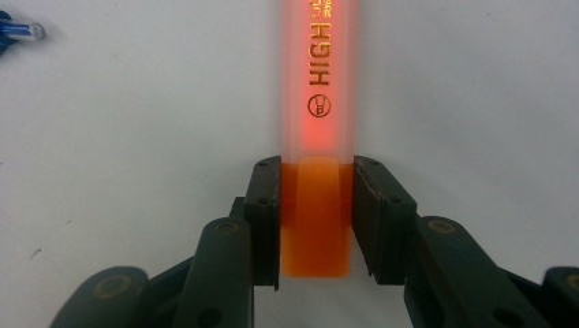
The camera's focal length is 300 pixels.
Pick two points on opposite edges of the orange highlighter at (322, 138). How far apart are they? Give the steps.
Real size ≈ 2.1 cm
Edge pixels: (281, 138), (352, 138)
Apparent size = 352 - 281 = 71 px
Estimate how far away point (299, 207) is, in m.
0.09
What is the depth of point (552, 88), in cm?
10.5
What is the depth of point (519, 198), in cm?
11.1
